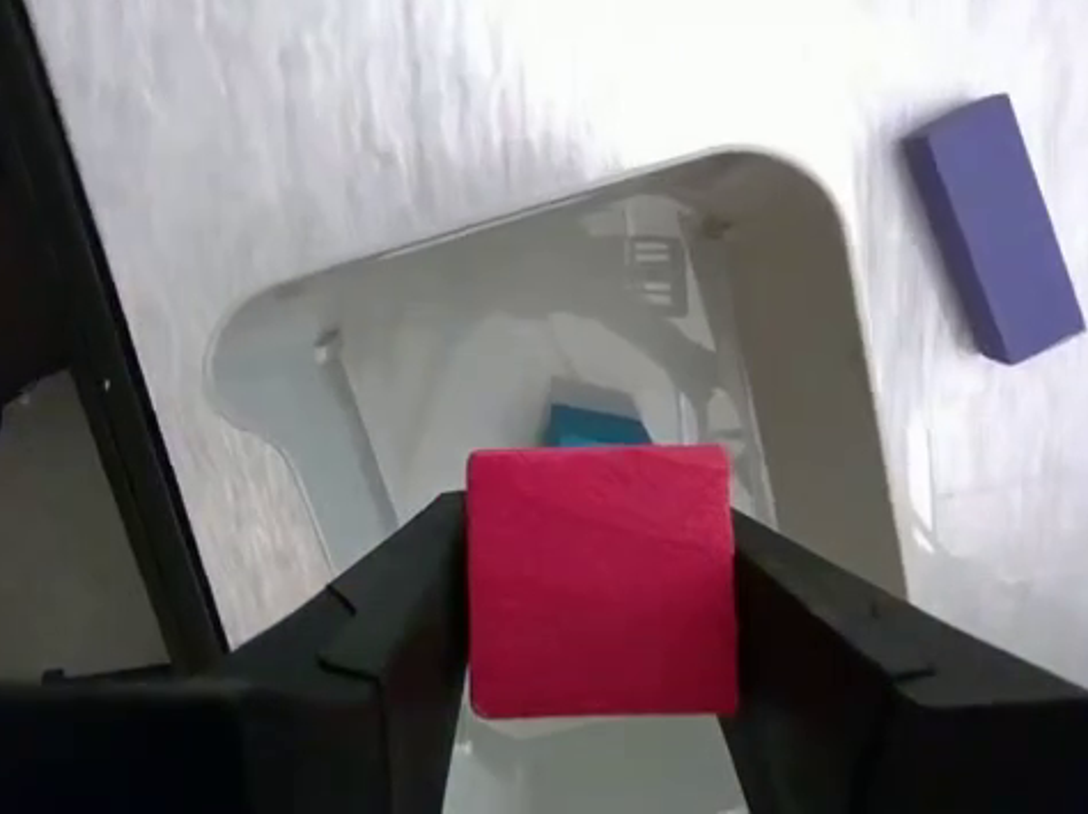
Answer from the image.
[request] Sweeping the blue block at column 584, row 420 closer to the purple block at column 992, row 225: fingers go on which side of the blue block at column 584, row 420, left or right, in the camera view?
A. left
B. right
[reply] A
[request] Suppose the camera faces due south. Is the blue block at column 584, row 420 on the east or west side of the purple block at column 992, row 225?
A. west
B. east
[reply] B
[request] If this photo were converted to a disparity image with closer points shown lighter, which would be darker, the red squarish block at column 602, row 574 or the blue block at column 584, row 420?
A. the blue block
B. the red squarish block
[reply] A
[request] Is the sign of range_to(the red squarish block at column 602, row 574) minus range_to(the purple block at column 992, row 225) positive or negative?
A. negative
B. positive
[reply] A
